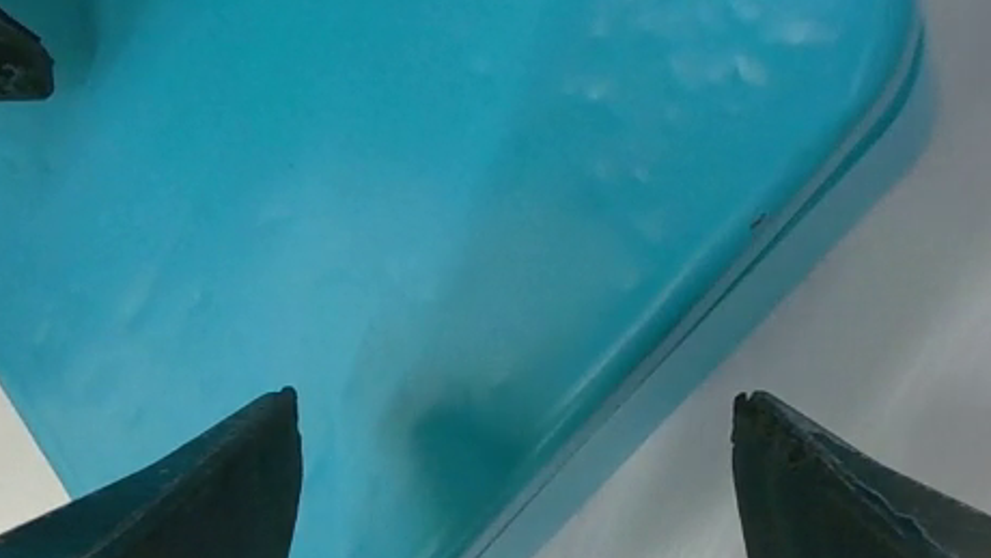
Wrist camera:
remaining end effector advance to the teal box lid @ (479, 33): 54 mm
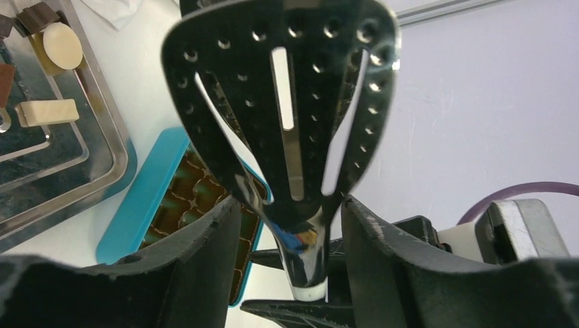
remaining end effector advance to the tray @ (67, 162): 97 mm
